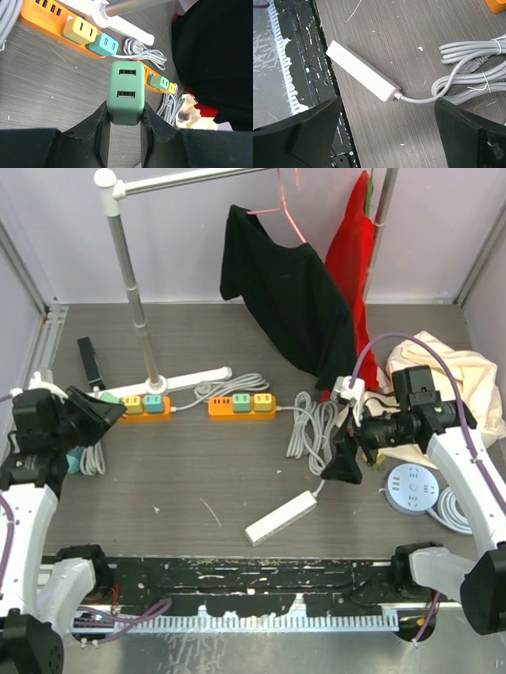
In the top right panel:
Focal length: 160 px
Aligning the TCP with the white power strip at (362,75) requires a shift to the left.
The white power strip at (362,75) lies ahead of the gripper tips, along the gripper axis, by 4.2 in.
